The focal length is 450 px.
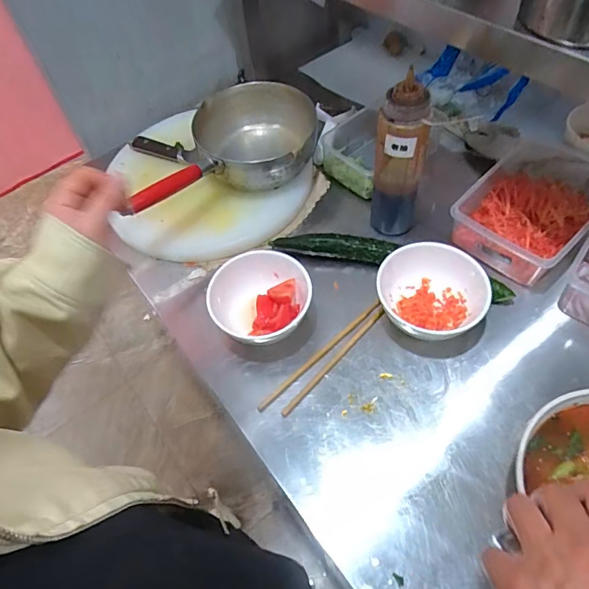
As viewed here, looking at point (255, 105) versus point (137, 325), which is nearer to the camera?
point (255, 105)

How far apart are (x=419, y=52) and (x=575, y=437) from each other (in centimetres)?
88.7

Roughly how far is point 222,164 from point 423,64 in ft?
2.064

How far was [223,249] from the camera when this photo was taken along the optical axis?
70.9 cm

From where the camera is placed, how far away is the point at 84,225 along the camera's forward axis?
38.9cm

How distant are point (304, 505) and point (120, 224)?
0.498 metres

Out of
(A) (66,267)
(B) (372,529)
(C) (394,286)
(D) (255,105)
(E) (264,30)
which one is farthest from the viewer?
(E) (264,30)

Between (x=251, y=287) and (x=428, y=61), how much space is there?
753 millimetres

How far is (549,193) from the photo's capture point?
2.294 feet

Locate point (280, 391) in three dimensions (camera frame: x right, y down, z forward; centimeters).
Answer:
(-1.9, 12.3, 58.8)

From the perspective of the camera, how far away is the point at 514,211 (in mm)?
678

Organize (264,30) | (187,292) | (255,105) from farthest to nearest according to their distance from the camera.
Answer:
1. (264,30)
2. (255,105)
3. (187,292)

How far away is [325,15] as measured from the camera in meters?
0.894

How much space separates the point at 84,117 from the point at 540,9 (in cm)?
101.4

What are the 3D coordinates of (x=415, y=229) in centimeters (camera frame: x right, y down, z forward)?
(19.3, -10.5, 72.9)

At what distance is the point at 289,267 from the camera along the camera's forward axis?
0.635m

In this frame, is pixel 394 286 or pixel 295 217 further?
pixel 295 217

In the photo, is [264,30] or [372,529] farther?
[264,30]

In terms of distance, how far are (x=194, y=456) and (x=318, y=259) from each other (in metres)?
0.921

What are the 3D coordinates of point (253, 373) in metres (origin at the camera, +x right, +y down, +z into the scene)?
(-0.055, 0.105, 0.611)

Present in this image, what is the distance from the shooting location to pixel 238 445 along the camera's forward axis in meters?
1.357

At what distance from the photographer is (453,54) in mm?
864

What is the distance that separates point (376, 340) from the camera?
2.057 feet
